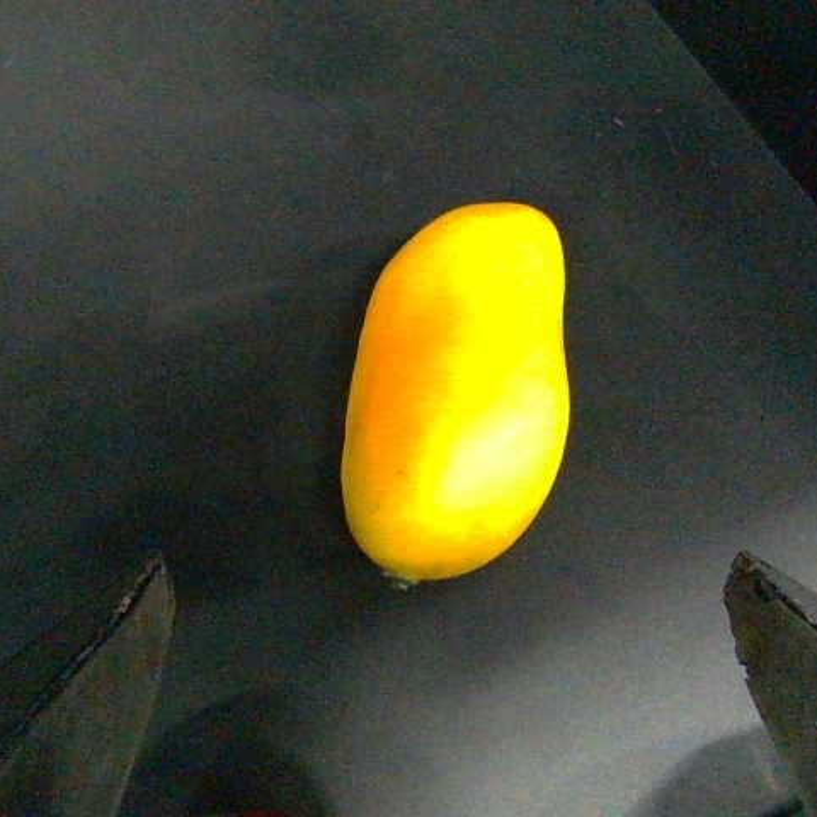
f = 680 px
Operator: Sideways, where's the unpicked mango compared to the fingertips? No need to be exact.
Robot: 0.01 meters to the right
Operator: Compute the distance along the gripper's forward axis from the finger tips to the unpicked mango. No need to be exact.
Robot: 0.07 meters
